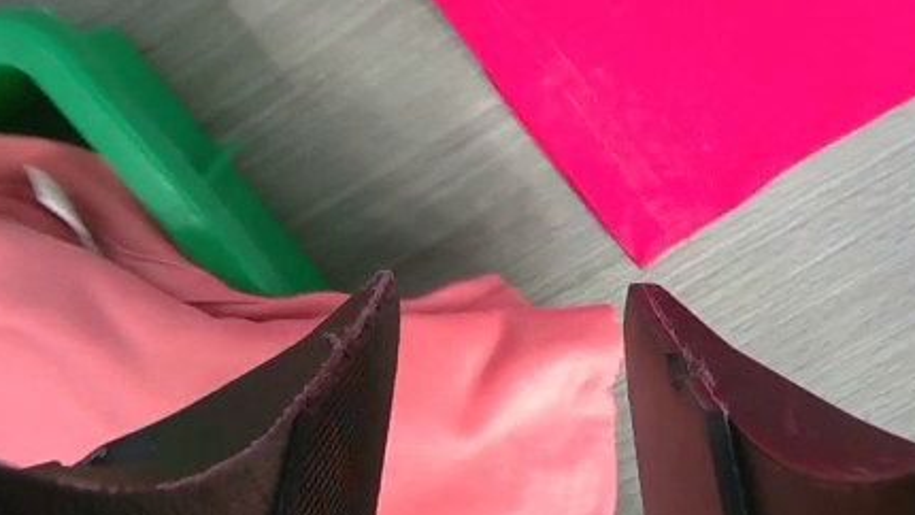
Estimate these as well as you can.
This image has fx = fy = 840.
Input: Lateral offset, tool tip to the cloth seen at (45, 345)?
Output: Left by 11.5 centimetres
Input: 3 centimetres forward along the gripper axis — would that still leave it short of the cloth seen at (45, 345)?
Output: No
